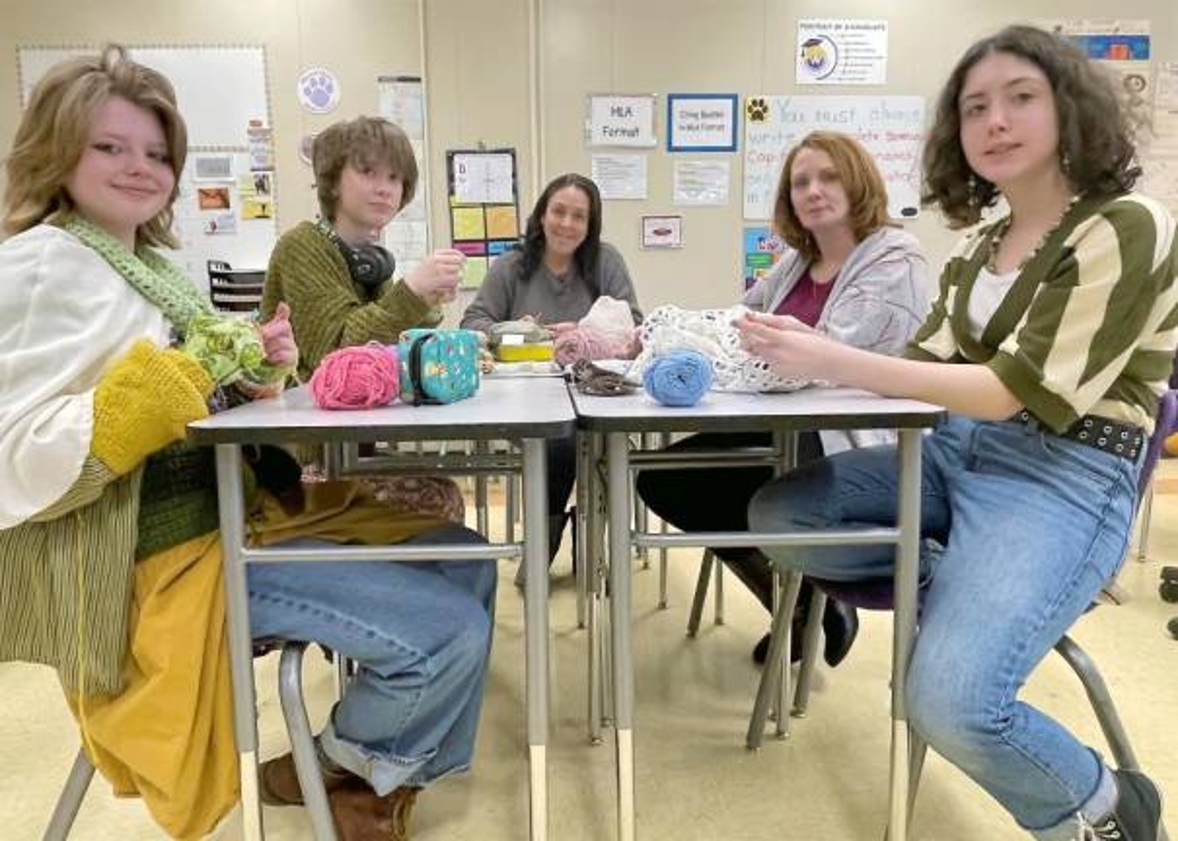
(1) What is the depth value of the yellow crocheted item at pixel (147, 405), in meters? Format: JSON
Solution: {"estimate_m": 1.67}
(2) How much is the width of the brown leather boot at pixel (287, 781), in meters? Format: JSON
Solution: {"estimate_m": 0.10}
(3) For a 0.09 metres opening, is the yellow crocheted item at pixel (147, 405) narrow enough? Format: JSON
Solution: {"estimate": false}
